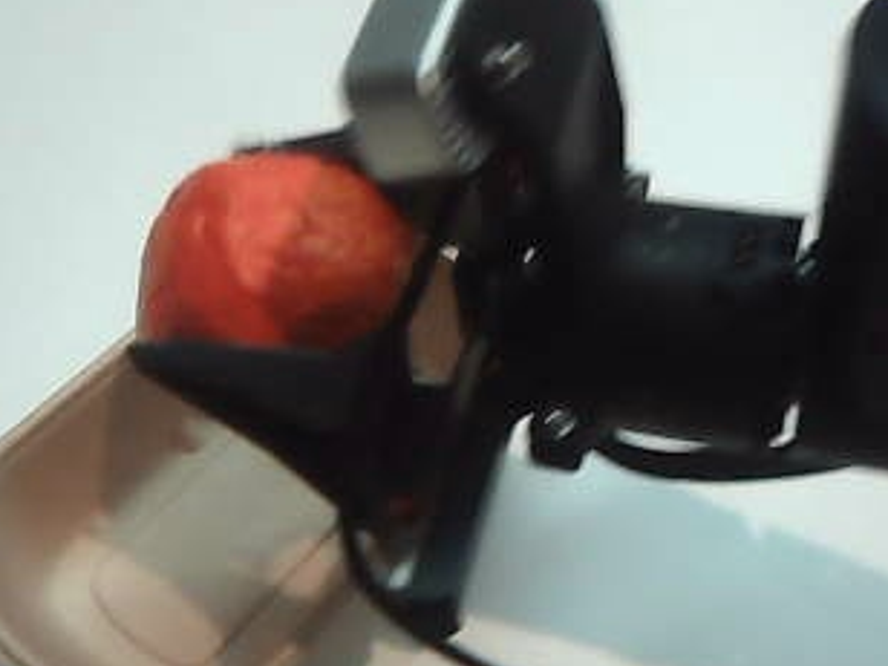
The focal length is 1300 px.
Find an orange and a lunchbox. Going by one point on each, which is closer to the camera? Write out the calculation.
Orange: at (272, 252), depth ≈ 31.6 cm
Lunchbox: at (99, 606), depth ≈ 41.7 cm
Comparison: 31.6 < 41.7
Answer: orange
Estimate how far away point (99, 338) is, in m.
0.475
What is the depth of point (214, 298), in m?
0.318
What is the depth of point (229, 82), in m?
0.547
